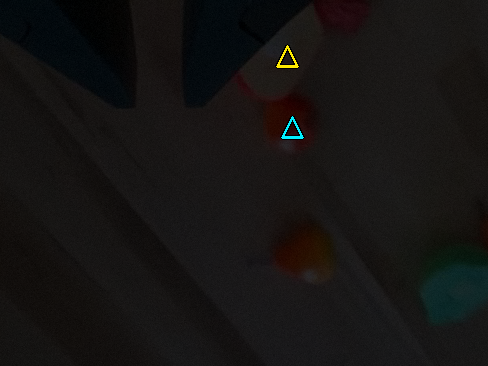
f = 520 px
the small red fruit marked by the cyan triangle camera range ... 10.5in
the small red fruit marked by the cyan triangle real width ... 1.1in
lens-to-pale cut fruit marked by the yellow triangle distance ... 9.9in
